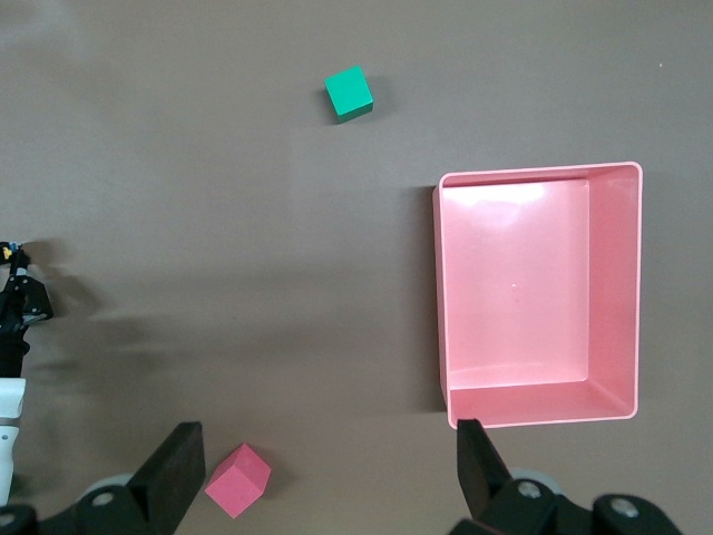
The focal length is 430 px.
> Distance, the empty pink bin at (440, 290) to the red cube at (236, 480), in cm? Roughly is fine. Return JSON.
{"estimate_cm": 39}
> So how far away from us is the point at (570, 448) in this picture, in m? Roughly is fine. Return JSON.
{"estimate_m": 0.66}
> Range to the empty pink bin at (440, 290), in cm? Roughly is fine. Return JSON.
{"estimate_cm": 58}
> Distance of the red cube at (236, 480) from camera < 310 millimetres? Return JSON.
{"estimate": false}
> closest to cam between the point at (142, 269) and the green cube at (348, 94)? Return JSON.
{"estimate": "green cube at (348, 94)"}
